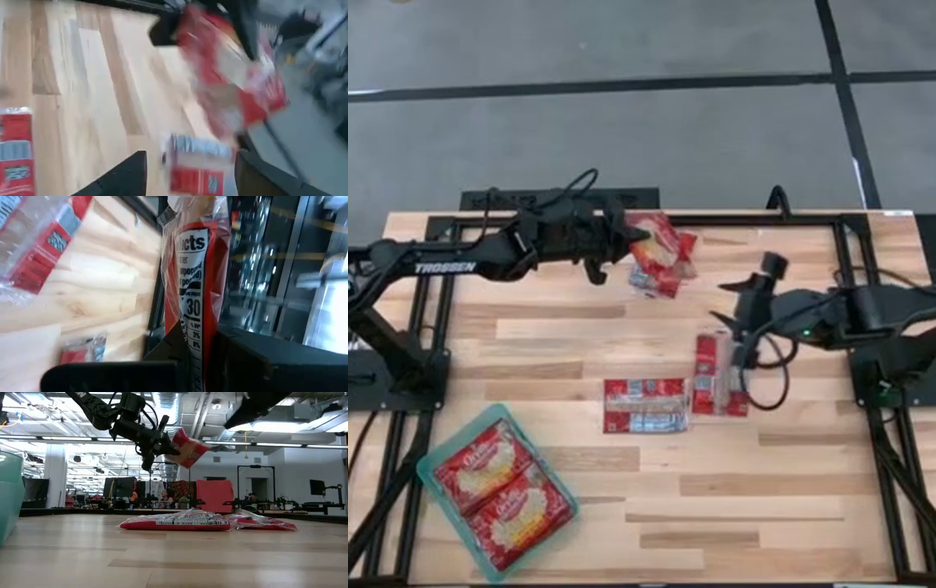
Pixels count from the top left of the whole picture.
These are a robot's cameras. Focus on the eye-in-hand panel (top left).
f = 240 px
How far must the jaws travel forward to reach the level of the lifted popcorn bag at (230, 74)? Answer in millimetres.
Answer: 149 mm
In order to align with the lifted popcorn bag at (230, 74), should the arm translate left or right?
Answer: right
